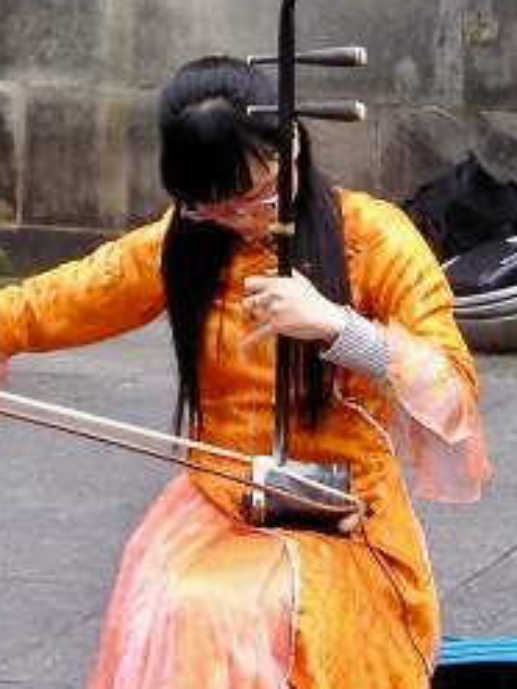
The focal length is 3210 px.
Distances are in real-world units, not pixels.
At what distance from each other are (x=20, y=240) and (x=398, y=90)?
1698 mm

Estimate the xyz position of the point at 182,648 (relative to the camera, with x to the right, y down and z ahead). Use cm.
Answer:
(-12, 47, 494)

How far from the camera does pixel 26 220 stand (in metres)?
12.8

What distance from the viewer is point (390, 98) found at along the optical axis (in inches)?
482

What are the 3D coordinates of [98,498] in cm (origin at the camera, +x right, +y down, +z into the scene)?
(-46, 44, 919)

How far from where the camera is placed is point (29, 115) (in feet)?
42.0

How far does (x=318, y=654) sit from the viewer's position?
4983 mm

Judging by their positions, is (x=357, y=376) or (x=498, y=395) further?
(x=498, y=395)

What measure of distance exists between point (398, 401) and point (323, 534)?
0.28 metres

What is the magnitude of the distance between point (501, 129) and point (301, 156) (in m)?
7.09

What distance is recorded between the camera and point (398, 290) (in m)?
5.18

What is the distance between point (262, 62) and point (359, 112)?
0.98 ft

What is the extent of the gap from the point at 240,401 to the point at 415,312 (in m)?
0.33

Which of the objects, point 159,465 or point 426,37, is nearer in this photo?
point 159,465

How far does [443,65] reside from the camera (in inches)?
479

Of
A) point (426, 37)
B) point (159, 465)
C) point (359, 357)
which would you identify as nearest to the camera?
point (359, 357)

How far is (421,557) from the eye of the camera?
5.28 metres

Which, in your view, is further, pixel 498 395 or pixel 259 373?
pixel 498 395

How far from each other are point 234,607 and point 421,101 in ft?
24.3

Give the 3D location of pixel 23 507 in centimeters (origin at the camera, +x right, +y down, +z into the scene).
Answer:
(-67, 46, 908)

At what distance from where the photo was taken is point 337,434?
5229 millimetres

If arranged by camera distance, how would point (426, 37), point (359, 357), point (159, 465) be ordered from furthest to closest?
point (426, 37) > point (159, 465) > point (359, 357)

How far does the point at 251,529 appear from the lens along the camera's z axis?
5174 millimetres
